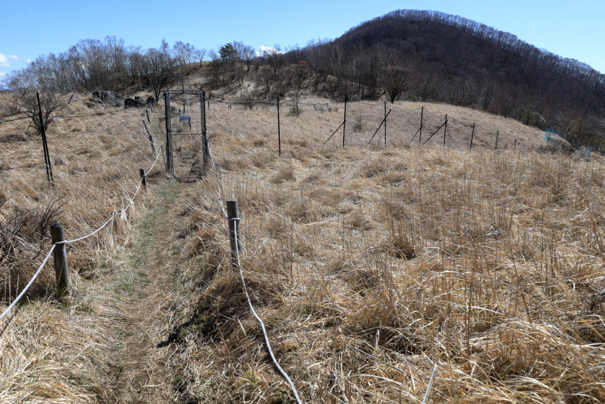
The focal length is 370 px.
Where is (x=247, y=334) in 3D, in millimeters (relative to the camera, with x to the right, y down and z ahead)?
(-461, 1113, 3141)

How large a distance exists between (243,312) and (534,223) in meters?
3.53

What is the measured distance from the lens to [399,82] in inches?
1990

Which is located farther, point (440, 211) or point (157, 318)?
point (440, 211)

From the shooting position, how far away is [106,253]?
4955mm

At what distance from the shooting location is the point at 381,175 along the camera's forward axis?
855cm

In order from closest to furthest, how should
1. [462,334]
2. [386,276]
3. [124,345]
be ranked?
[462,334] → [386,276] → [124,345]

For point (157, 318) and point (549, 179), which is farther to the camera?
point (549, 179)

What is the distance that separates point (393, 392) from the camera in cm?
206

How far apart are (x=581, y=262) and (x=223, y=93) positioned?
222ft

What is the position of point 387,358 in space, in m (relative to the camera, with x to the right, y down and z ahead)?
(0.56, 1.01, 2.41)

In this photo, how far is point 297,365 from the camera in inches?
104

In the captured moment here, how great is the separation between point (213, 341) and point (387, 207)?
3072 mm

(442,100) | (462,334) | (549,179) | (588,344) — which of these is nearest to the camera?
(588,344)

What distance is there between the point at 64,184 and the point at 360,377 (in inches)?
292

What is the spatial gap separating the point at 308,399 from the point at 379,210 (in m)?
3.74

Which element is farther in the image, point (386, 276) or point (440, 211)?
point (440, 211)

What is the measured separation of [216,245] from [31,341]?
215cm

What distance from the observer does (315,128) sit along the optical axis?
19.2m

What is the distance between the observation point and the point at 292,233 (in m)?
4.21

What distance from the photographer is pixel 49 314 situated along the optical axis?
331cm

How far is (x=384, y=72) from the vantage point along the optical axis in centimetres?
6169

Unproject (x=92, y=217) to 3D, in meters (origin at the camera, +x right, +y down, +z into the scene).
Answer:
(-3.20, 0.23, 5.73)
